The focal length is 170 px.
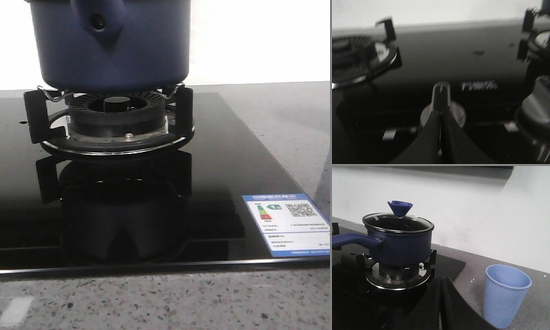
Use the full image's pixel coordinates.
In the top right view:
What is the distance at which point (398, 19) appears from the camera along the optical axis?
51.3 centimetres

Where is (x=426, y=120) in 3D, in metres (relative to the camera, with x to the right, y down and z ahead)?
(-0.015, 0.044, 0.164)

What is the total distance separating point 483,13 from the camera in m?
0.519

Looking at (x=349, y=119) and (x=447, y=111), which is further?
(x=349, y=119)

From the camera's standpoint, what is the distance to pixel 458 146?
2.84 inches

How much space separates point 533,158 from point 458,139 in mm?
100

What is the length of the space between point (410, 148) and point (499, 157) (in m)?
0.103

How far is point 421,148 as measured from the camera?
69mm

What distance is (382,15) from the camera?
504 mm

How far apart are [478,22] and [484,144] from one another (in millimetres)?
414

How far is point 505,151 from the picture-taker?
0.481 feet

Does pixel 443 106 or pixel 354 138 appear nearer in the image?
pixel 443 106

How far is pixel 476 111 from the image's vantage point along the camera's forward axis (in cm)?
18.9

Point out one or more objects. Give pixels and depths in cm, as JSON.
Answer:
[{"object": "stove knob", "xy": [441, 97], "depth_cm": 12.5}]

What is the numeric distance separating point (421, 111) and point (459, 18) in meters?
0.404

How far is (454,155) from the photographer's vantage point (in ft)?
0.213

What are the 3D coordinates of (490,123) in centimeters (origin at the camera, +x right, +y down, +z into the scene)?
(5.1, 4.9, 17.4)

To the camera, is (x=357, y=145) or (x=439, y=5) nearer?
(x=357, y=145)
